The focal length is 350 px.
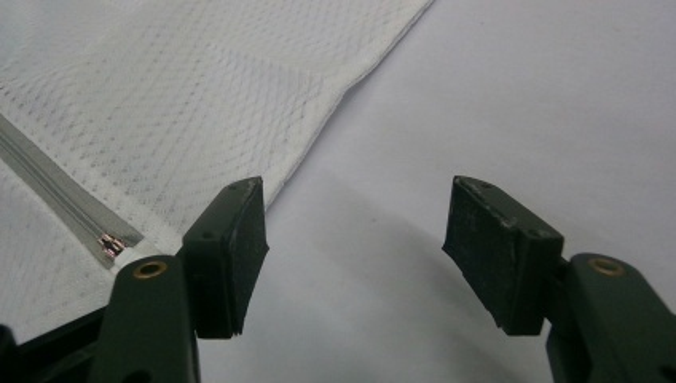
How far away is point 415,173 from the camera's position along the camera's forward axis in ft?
0.458

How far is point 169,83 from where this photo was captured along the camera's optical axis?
0.194 meters

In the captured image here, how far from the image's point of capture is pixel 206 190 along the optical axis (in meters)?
0.156

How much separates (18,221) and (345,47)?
185mm

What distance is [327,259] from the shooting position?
131 mm

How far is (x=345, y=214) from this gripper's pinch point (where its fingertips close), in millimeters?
26

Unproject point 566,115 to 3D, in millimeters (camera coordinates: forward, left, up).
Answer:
(136, -91, 30)

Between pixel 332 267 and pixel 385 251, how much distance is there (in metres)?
0.020

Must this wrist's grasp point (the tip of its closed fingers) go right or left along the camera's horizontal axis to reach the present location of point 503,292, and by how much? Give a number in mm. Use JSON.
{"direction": "right", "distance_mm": 27}

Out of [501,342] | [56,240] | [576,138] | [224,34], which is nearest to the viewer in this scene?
[501,342]

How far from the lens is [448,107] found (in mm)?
151

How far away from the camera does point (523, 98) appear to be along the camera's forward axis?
145mm

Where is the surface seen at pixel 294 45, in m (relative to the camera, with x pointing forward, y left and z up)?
(0.190, 0.024, 0.080)

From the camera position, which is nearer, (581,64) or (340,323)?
(340,323)

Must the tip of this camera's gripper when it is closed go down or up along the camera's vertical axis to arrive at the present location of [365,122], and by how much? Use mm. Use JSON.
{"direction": "up", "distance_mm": 38}

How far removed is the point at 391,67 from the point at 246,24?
0.099 m

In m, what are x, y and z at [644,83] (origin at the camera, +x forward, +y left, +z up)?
(0.135, -0.121, 0.042)

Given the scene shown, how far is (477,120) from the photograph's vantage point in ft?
0.475

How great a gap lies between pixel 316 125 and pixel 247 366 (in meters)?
0.101

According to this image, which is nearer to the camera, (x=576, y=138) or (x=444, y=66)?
(x=576, y=138)

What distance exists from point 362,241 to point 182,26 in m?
0.181

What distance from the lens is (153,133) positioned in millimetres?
179

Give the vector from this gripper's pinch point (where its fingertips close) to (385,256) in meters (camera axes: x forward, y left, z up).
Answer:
(0.014, -0.009, -0.017)

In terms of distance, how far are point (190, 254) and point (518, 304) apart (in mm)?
67

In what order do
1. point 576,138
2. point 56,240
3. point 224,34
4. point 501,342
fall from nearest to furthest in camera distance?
point 501,342
point 576,138
point 56,240
point 224,34

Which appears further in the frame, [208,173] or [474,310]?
[208,173]

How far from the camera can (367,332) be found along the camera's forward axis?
0.115m
